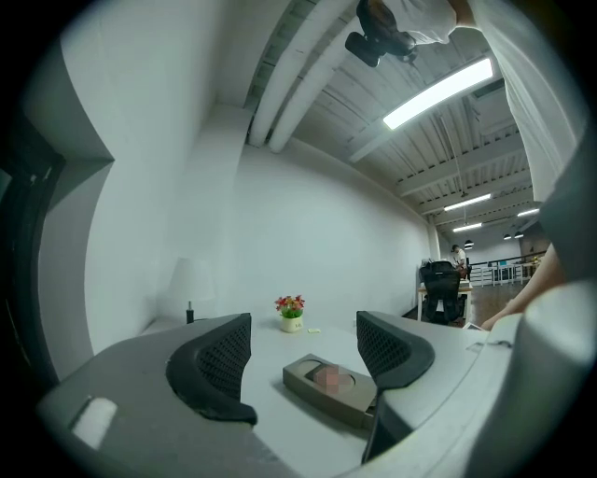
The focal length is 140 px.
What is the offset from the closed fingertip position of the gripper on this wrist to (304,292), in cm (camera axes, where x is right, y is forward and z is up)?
(3.0, 123.4, -47.4)

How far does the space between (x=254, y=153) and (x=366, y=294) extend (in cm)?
222.1

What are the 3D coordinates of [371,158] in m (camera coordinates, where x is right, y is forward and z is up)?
(1.212, 2.061, 1.391)

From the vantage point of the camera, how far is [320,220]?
1.57 m

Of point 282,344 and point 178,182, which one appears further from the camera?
point 178,182

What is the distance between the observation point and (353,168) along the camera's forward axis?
1931 mm

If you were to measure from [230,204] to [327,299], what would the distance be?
4.458ft

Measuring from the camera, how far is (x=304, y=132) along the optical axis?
1598 millimetres

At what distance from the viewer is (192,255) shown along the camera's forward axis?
764 millimetres

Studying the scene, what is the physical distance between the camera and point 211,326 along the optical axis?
0.06 metres

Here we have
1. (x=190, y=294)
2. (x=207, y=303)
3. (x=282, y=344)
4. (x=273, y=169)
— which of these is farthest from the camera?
(x=273, y=169)

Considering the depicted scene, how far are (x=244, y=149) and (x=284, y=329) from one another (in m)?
1.61

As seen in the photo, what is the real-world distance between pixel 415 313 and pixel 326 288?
9.394ft

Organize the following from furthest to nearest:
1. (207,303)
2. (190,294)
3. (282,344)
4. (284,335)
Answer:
(207,303) → (284,335) → (282,344) → (190,294)

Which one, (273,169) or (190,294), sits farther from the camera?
(273,169)

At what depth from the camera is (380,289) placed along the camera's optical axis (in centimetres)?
194.5

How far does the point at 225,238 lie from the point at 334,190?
1399 millimetres

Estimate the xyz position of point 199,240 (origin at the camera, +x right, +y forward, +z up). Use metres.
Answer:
(-0.657, 0.797, -0.006)

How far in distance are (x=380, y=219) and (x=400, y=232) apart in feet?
2.60

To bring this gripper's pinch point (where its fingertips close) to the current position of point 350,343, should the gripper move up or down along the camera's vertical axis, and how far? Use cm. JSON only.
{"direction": "down", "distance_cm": 42.8}

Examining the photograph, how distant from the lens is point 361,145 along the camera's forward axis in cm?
165.2

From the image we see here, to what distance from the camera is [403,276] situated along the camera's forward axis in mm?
2387

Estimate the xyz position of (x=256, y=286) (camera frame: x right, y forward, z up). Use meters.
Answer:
(-0.374, 1.146, -0.400)

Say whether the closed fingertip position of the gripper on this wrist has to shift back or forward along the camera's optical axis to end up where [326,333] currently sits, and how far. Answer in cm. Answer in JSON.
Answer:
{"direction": "forward", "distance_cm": 54.9}

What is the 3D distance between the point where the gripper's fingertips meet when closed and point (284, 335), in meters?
0.69

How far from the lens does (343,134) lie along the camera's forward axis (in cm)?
172.0

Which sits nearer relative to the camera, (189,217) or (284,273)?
(189,217)
